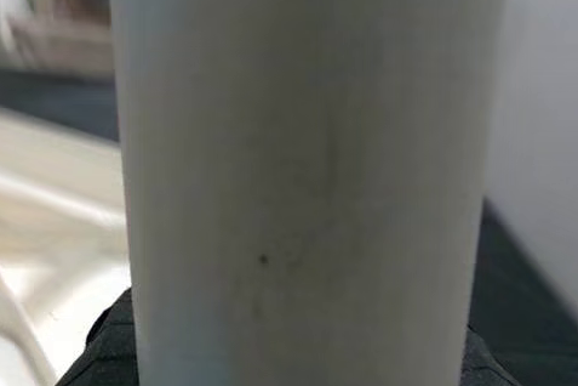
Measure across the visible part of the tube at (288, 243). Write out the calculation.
Physical span ≈ 4.2 cm
Edge pixels: (130, 243), (476, 243)
Span in pixels = 476 - 130 = 346 px
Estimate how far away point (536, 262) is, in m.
0.476
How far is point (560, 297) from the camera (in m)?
0.440
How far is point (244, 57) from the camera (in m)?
0.049
